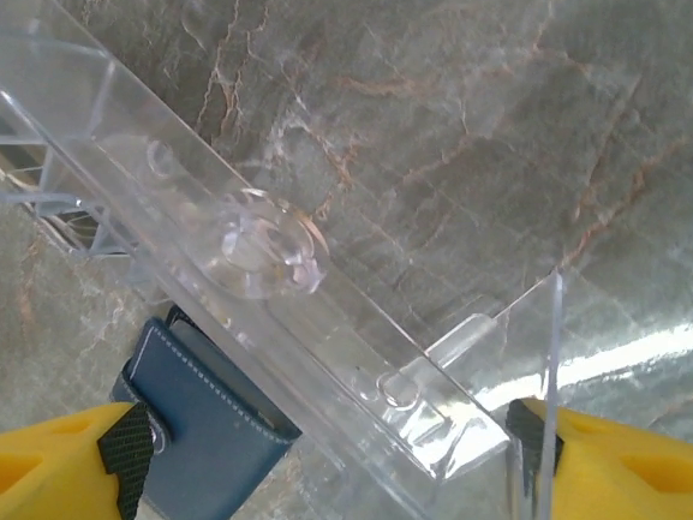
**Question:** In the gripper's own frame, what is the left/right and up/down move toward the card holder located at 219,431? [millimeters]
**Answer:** Left by 43 millimeters, then down by 75 millimeters.

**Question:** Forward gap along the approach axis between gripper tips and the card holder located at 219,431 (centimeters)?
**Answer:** 6.7 centimeters.

